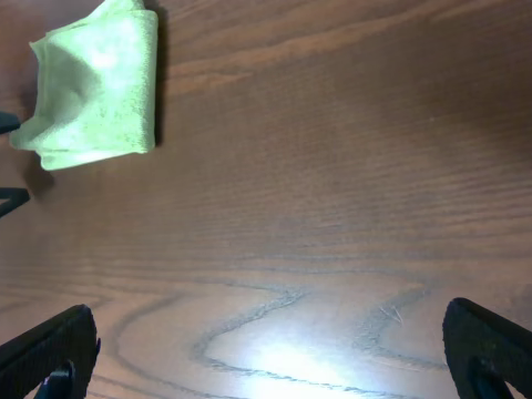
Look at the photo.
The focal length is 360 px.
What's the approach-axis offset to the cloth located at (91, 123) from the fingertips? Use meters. 0.261 m ahead.
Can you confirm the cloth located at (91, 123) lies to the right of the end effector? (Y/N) N.
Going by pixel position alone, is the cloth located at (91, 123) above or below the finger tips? In the frame, the cloth located at (91, 123) is above the finger tips.
